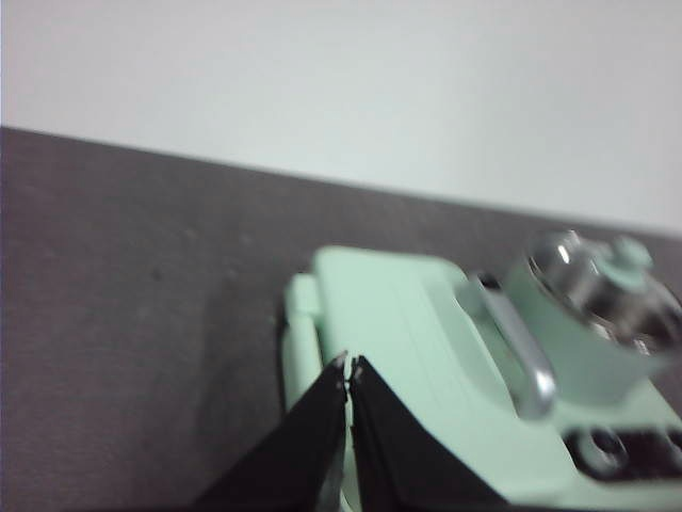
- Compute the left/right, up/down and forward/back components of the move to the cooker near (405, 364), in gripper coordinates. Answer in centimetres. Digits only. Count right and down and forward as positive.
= [4.3, 13.8, 21.6]
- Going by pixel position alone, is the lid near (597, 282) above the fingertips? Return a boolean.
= True
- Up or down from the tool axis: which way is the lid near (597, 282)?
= down
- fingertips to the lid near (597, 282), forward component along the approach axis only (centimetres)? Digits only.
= 30.1
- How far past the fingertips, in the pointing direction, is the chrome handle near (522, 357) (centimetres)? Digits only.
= 20.9
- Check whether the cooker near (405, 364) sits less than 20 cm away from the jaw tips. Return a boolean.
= False
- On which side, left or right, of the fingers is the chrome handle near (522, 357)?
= right
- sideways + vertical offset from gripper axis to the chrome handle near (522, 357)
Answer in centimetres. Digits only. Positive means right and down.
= [12.9, 12.7]
